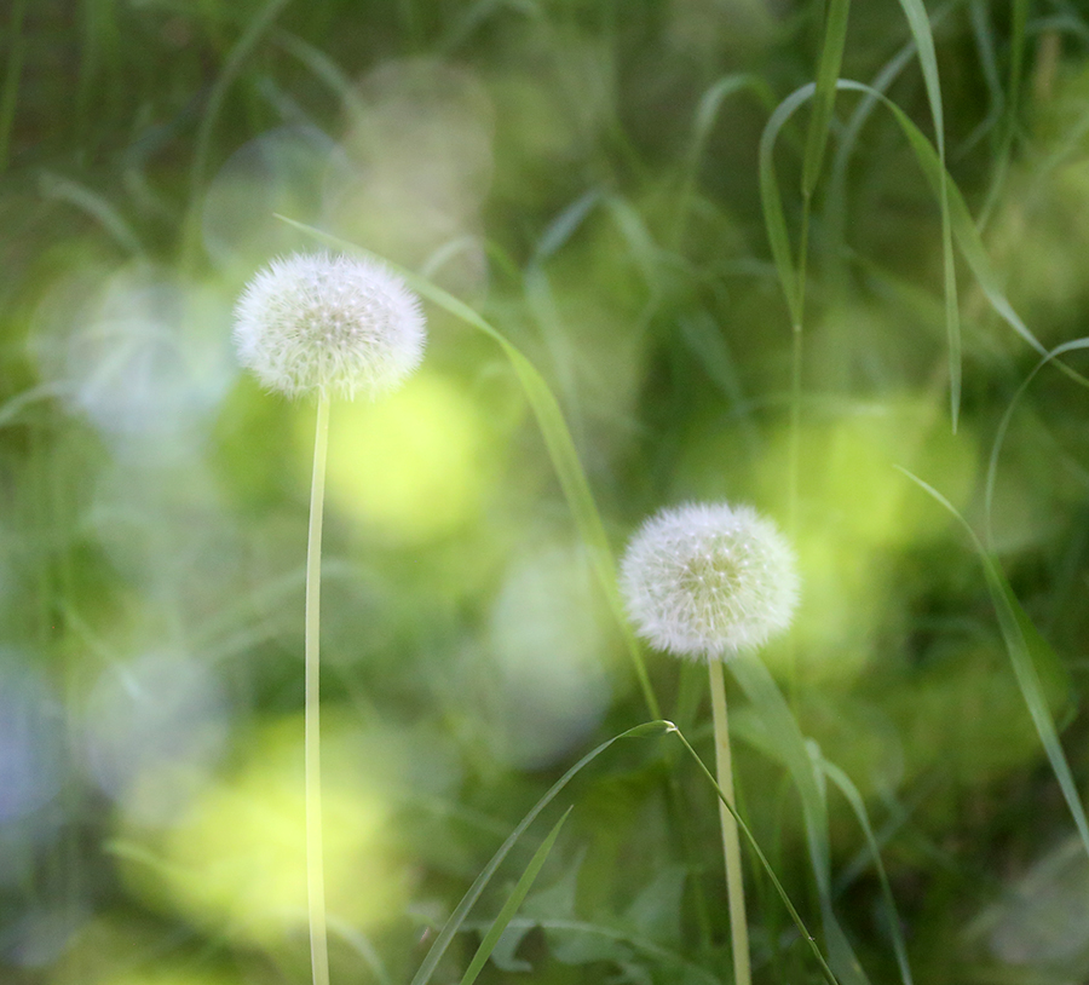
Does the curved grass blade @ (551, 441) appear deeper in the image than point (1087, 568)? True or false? false
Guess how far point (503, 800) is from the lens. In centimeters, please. 33.9 cm
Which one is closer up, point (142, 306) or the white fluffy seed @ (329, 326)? the white fluffy seed @ (329, 326)
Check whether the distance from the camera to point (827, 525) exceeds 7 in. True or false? true
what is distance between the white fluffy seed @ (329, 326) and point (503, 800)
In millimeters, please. 143 mm
